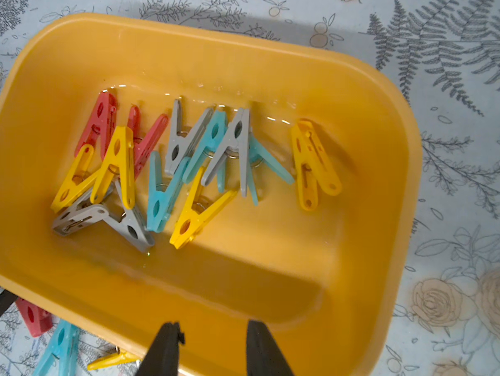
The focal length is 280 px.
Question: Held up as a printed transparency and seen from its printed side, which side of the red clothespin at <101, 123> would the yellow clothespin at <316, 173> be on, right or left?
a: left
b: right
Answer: b

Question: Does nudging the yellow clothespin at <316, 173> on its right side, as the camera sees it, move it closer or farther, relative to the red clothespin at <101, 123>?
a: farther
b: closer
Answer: b

